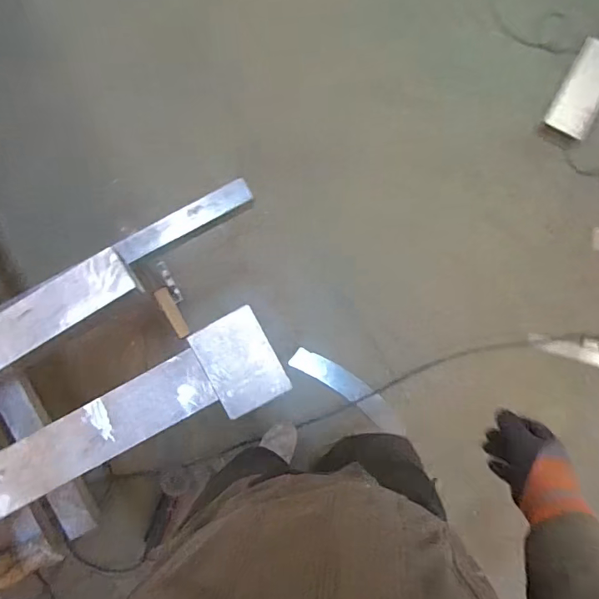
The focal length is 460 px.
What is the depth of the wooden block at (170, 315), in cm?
145.3
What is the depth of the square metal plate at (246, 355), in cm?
78.1
